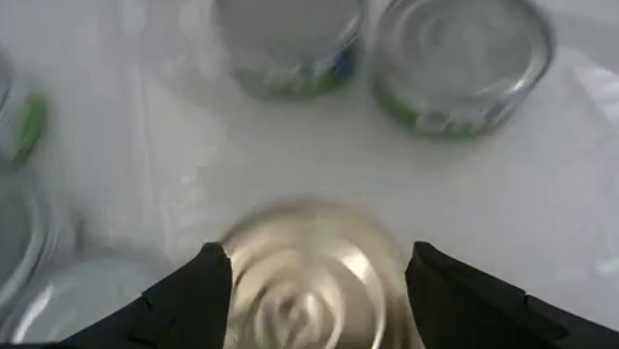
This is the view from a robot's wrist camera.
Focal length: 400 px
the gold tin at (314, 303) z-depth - 14.7 cm.
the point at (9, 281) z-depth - 15.9 cm.
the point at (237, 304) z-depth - 14.6 cm.
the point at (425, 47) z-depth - 21.0 cm.
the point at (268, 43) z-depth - 21.4 cm.
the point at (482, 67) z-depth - 20.5 cm.
